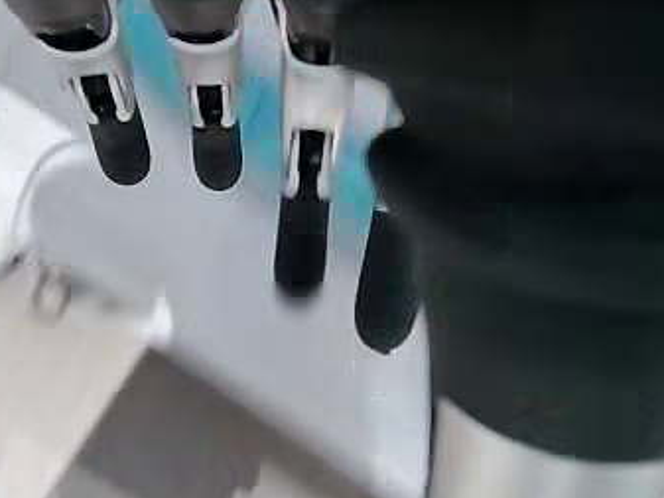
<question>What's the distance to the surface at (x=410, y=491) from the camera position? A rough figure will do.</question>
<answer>About 18 inches</answer>
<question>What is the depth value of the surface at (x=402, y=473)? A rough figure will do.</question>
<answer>About 17 inches</answer>
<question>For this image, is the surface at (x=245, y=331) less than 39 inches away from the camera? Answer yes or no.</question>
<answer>Yes</answer>
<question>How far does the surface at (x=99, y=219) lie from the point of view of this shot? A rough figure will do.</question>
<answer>About 17 inches</answer>
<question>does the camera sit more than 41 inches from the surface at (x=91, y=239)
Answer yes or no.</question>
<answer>No</answer>
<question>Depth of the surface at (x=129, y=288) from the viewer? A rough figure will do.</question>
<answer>About 18 inches</answer>
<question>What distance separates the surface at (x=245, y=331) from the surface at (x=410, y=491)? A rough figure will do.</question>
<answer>About 7 inches</answer>
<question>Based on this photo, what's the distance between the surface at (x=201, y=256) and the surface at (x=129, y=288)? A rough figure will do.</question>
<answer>About 4 inches</answer>
